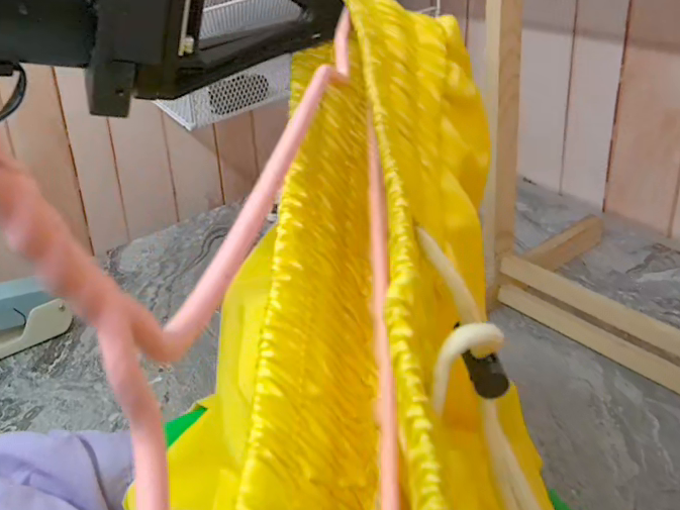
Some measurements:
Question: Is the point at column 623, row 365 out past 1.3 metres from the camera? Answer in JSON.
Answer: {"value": false}

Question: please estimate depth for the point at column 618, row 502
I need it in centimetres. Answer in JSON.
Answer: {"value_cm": 48}

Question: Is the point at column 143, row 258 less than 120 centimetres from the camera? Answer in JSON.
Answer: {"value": true}

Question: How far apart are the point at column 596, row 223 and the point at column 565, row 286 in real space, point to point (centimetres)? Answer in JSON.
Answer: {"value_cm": 13}

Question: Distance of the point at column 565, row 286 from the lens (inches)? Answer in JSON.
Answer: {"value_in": 24}

